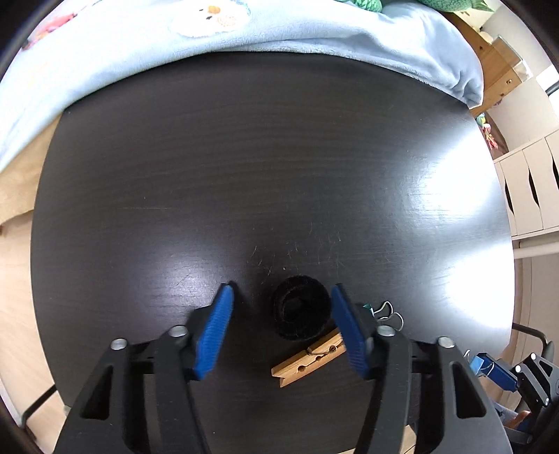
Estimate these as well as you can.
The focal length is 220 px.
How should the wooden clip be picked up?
Grip it gently across its narrow sides so that it doesn't spring open or slip.
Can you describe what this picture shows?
A robot gripper with blue-lined fingers reaches over a dark round table toward a small round black object, with a clothespin nearby and light blue fabric along the far edge.
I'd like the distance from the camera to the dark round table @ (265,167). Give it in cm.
13.7 cm.
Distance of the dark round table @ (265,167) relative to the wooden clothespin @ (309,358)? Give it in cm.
12.2 cm.
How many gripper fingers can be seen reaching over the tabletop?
Two
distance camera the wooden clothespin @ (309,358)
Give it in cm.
11.1 cm.
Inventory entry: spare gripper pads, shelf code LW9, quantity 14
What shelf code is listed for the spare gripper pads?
LW9
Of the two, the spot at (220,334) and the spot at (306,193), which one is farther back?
The spot at (306,193).
